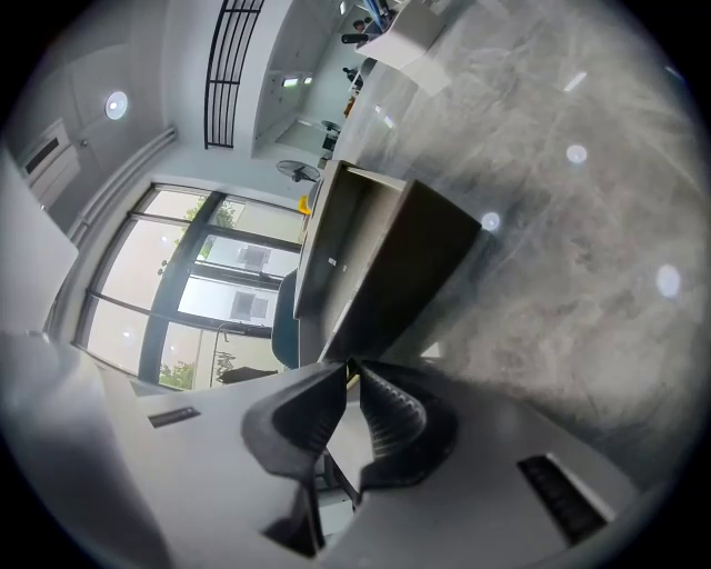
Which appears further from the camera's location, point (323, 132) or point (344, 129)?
point (323, 132)

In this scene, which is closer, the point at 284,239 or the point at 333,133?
the point at 284,239

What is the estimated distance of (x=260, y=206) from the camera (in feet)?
9.75

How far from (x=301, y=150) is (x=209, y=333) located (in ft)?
16.01

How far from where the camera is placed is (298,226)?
3197 millimetres

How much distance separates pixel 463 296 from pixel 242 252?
311.0cm

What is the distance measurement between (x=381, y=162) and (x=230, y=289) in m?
2.74

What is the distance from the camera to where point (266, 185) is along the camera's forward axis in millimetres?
2859

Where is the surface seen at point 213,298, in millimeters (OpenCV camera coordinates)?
(-2050, 252, 1962)

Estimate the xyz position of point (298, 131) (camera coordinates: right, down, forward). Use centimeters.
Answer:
(-191.6, -494.6, 424.3)

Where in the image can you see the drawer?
(389, 268)

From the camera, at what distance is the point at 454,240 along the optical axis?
0.06 metres

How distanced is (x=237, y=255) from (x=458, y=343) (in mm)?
3098

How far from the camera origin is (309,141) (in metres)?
4.24

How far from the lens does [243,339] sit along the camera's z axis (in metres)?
1.92

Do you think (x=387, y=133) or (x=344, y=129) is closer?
(x=387, y=133)

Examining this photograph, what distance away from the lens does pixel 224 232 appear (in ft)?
7.84

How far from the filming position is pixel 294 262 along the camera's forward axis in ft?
9.28
